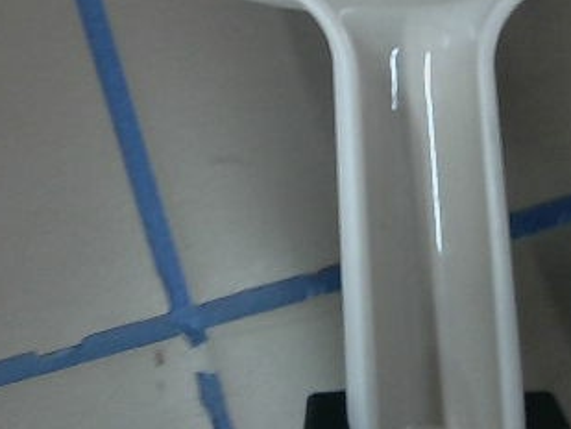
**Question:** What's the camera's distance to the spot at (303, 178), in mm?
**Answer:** About 331 millimetres.

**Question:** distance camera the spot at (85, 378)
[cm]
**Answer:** About 35.8 centimetres.

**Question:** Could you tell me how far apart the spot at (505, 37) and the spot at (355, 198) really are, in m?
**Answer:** About 0.185 metres.

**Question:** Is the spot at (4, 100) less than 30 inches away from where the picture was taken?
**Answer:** Yep.

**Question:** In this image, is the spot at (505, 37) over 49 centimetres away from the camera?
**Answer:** Nope.

